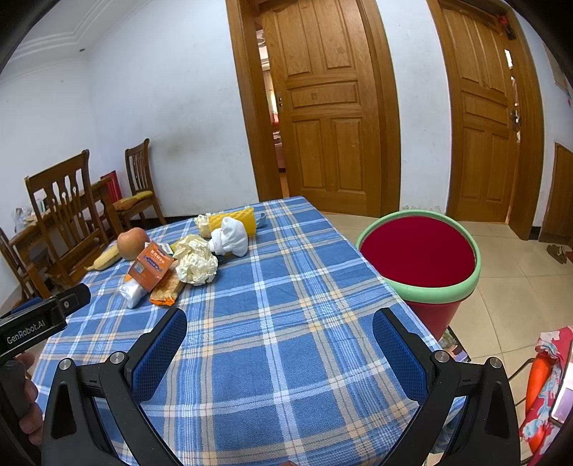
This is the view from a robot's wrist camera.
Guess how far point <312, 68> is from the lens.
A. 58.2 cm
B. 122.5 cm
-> B
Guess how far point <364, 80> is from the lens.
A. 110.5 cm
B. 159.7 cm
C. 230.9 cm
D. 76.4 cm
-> A
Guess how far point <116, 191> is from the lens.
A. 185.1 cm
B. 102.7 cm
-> A
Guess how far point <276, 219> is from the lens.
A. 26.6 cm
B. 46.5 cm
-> B
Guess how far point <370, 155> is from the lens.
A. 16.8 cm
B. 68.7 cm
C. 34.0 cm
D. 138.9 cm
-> D
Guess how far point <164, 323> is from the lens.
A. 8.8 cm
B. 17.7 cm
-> A
